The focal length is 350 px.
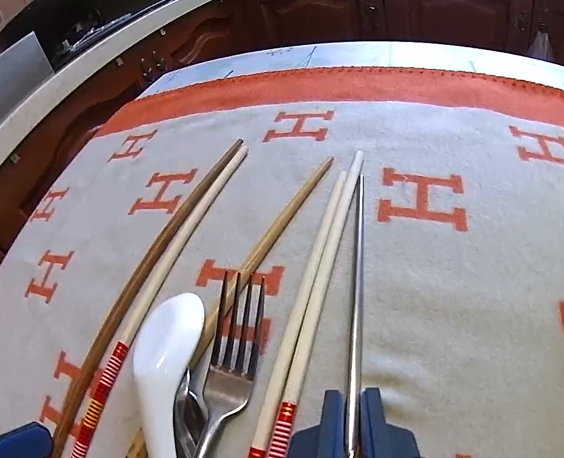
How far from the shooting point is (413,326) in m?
0.13

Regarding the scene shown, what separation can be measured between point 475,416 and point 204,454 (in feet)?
0.34

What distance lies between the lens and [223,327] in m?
0.15

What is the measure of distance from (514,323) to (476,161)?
0.362ft

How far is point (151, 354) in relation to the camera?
13.6cm

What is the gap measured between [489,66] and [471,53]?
0.04 m

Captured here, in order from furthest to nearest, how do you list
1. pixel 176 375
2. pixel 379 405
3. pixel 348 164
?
pixel 348 164 → pixel 176 375 → pixel 379 405

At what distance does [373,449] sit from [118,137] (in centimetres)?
38.4

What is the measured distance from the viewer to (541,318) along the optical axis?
0.12m

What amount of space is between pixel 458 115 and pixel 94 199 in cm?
29.8

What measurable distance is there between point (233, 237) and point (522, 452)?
171mm

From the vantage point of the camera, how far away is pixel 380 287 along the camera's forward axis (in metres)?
0.15

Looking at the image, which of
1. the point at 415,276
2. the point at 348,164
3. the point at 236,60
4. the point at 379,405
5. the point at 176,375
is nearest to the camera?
the point at 379,405

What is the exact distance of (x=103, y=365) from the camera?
16.0cm

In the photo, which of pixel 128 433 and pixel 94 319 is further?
pixel 94 319

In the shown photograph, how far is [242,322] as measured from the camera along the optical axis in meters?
0.15

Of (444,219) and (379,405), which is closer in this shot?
(379,405)

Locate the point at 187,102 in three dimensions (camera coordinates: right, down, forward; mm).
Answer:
(-105, -139, 355)

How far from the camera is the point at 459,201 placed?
0.17 metres

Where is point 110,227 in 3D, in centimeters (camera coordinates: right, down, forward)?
(-12.7, -0.7, 23.9)

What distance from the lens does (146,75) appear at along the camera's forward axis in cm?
56.9

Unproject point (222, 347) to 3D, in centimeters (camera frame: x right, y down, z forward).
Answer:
(-2.7, 5.0, 14.5)

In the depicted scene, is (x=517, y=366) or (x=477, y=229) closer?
(x=517, y=366)
